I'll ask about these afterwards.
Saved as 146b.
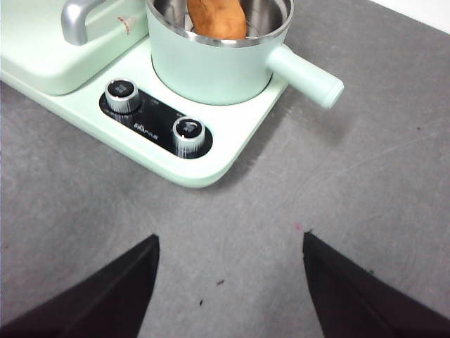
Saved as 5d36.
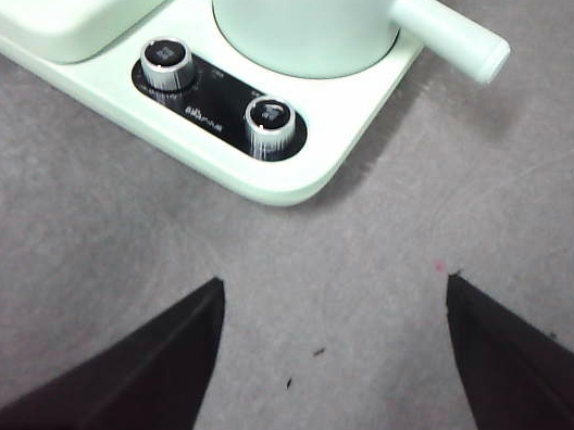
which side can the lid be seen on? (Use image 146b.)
left
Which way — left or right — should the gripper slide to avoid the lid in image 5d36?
right
